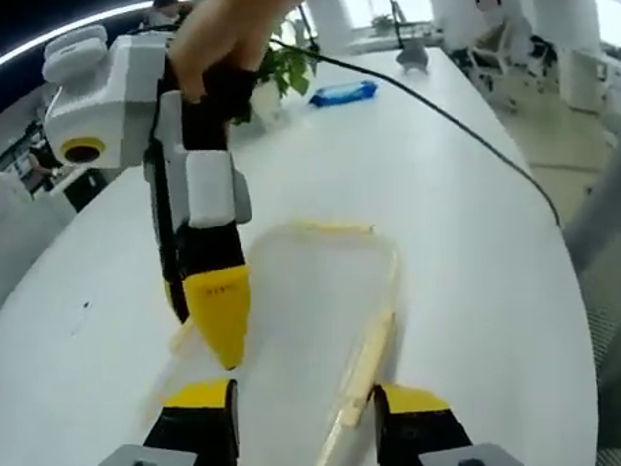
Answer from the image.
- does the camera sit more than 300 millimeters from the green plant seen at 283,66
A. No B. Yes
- B
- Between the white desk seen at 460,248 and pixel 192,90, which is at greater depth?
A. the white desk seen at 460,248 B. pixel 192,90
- A
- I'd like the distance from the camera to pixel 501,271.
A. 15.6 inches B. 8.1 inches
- B
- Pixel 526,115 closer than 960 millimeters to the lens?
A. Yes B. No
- B
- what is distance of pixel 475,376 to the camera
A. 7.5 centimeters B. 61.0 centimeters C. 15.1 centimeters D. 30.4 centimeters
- C
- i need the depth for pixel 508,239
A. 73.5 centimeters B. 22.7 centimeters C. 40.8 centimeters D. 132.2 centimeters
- B
